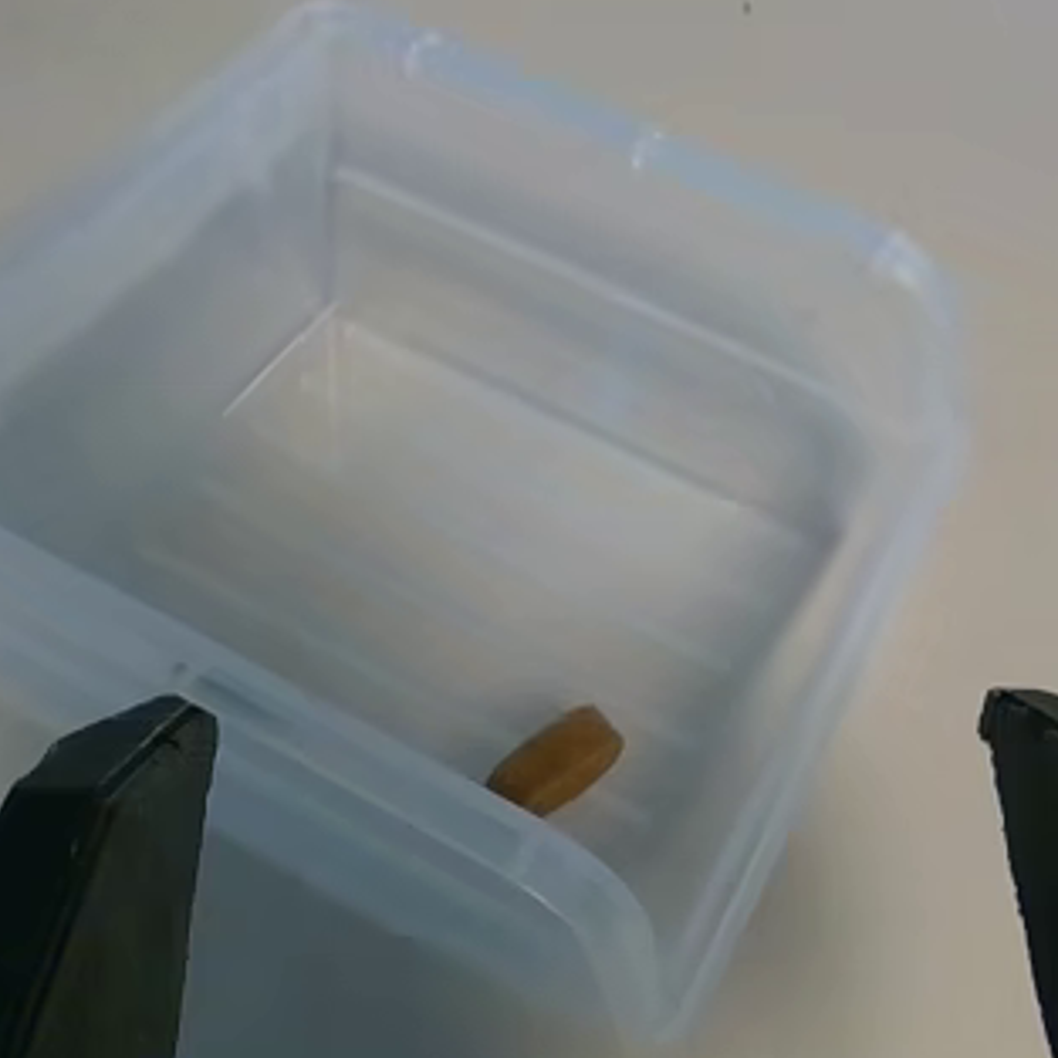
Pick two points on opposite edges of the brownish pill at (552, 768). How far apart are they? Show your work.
Real size ~ 1.8 cm
Edge pixels: (511, 803), (610, 720)
Size in pixels = sqrt((610 - 511)**2 + (803 - 720)**2) = 129 px
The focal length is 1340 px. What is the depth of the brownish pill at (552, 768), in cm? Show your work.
Distance = focal length * real size / size in pixels = 1340 * 1.8 / 129 = 18.7 cm
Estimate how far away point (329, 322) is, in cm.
22.9
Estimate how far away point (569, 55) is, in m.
0.265
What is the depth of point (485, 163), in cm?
23.1
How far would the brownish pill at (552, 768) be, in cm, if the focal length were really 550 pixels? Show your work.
Distance = focal length * real size / size in pixels = 550 * 1.8 / 129 = 7.7 cm
